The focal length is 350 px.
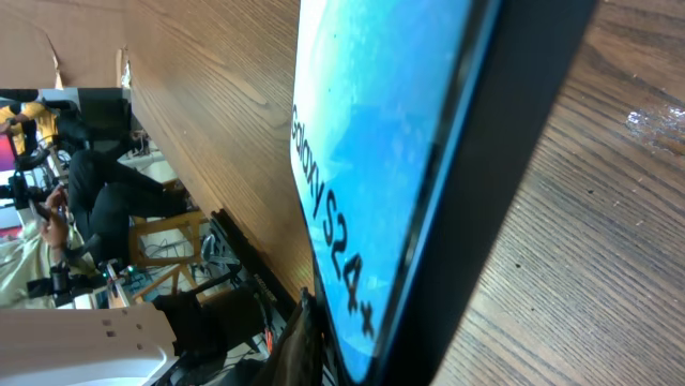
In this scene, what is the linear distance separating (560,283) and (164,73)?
1.970 feet

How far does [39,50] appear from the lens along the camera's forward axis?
1.929 ft

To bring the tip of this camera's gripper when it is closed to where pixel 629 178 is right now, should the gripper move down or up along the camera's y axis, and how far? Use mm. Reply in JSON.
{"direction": "up", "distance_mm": 41}

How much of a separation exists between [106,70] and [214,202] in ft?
1.27

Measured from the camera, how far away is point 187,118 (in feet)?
1.75

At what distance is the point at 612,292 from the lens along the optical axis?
184 mm

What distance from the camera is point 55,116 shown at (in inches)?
128.12

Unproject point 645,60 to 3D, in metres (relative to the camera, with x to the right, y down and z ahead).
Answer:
(0.138, -0.059, 0.154)

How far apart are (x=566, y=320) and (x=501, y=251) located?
5.2 centimetres

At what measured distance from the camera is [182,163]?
593 millimetres

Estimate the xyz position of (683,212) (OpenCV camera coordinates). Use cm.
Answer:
(15.7, 1.0, 15.7)

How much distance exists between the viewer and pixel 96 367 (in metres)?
0.24

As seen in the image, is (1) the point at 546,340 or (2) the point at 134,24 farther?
(2) the point at 134,24

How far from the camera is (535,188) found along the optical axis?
0.20 m

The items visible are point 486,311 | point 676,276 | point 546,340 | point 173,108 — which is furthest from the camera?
point 173,108

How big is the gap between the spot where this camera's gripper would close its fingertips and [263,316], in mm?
350

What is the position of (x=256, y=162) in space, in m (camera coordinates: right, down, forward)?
(-0.099, -0.034, 0.416)

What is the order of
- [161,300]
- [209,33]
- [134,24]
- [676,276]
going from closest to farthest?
[676,276]
[161,300]
[209,33]
[134,24]

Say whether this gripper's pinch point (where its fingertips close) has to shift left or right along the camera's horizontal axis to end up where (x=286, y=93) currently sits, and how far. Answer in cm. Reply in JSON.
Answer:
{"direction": "left", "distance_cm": 5.2}

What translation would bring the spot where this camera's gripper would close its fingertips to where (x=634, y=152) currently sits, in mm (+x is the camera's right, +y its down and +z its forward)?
(141, -53, 70)

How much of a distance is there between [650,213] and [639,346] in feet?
0.24

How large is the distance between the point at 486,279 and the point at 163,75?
56.9cm

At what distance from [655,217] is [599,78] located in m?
0.07

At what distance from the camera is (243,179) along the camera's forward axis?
0.45 metres

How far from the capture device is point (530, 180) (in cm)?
20.1

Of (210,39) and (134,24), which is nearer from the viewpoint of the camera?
(210,39)

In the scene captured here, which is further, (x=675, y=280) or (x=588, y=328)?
(x=588, y=328)
